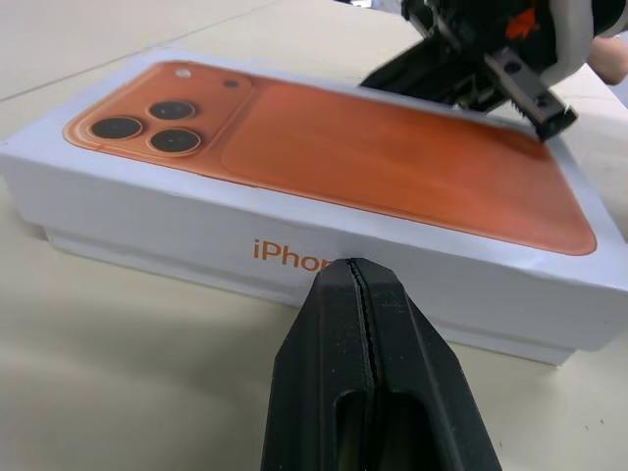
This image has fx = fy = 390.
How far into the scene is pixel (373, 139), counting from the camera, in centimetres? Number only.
12.9
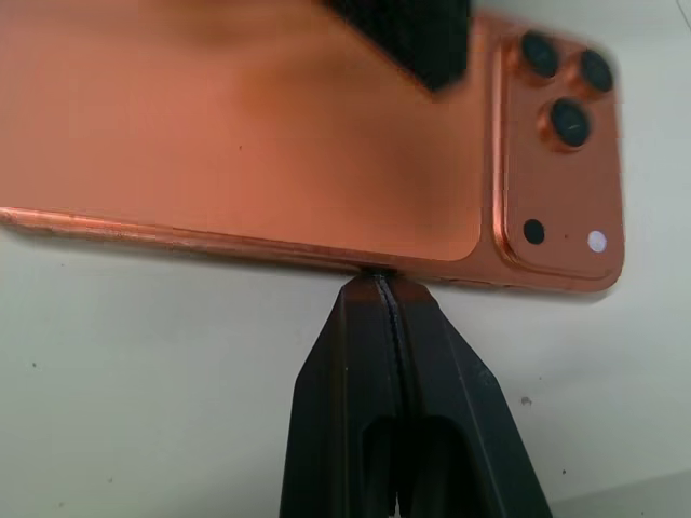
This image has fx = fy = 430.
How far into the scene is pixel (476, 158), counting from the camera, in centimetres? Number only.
10.6
